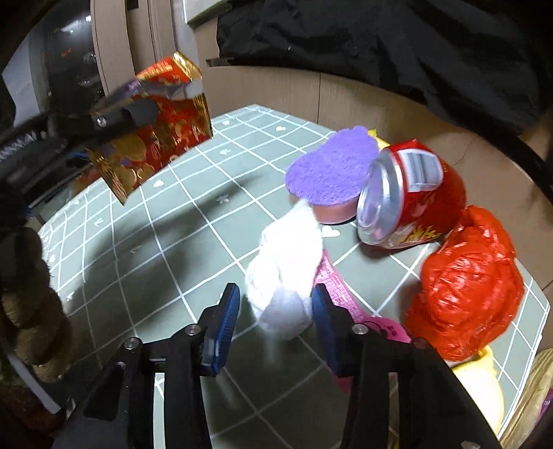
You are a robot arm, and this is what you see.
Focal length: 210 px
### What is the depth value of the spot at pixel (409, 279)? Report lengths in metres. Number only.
0.140

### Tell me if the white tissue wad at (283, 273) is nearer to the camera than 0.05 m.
No

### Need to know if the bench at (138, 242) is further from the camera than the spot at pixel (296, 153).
No

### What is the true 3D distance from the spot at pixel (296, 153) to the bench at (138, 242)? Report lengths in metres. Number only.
0.209

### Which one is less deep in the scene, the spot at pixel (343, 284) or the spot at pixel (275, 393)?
spot at pixel (275, 393)

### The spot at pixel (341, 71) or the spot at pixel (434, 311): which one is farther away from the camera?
spot at pixel (341, 71)

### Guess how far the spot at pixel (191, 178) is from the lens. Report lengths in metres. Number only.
0.235

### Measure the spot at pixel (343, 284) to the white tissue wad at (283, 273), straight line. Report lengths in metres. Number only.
0.045

